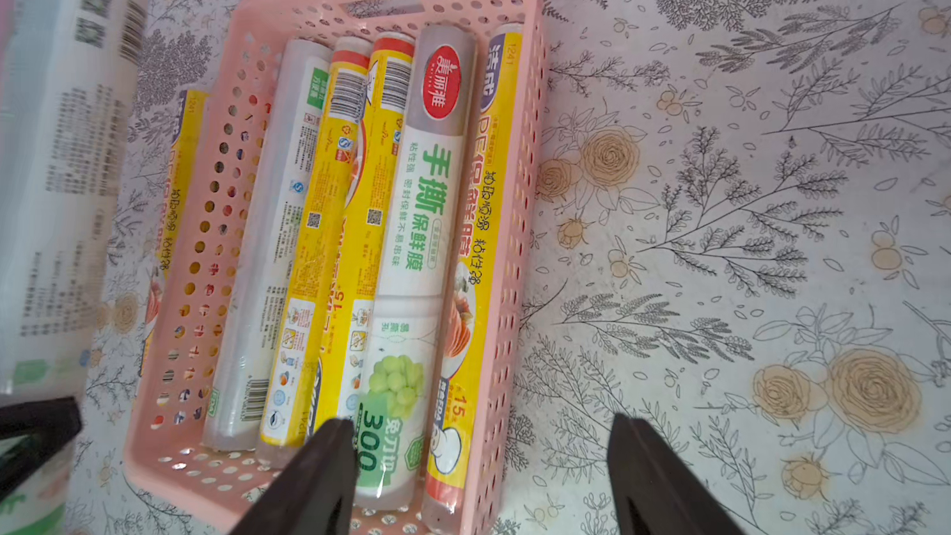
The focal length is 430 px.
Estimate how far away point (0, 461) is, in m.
0.18
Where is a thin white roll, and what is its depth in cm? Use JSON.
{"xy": [270, 224], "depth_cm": 34.1}
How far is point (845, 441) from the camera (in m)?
0.23
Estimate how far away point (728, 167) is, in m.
0.27
